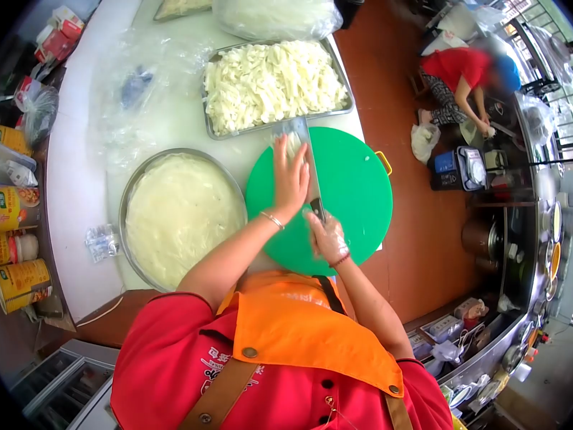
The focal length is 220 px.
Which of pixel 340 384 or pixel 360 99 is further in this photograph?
pixel 360 99

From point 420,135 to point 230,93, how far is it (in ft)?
4.542

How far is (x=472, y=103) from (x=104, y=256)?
229.0cm

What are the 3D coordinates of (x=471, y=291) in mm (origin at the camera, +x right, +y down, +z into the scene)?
(1482, 618, 1216)

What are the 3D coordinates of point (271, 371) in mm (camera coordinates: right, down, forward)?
(-17, 155, 179)

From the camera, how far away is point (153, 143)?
0.558 m

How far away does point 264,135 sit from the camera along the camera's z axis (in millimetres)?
582

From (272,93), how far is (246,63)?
13.6 cm

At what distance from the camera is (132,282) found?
1.924 ft

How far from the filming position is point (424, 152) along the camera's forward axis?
1336 mm

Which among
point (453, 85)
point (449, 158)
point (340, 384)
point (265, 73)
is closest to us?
point (340, 384)

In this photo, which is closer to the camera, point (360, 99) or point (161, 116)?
point (161, 116)

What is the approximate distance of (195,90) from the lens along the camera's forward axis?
0.567 m

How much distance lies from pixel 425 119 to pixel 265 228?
160.5 cm

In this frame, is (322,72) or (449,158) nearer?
(322,72)

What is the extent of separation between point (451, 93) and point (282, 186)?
1404 mm

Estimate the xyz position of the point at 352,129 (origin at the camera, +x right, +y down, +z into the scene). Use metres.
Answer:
(0.202, -0.264, 0.620)

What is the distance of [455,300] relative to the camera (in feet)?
4.122

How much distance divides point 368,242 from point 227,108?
54.1cm

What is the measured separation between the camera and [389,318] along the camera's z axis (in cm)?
37.5

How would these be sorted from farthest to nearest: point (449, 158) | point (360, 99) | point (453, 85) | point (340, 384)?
point (360, 99)
point (449, 158)
point (453, 85)
point (340, 384)

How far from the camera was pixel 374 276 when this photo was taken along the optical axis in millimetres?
1543

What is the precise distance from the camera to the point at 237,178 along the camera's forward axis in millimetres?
576
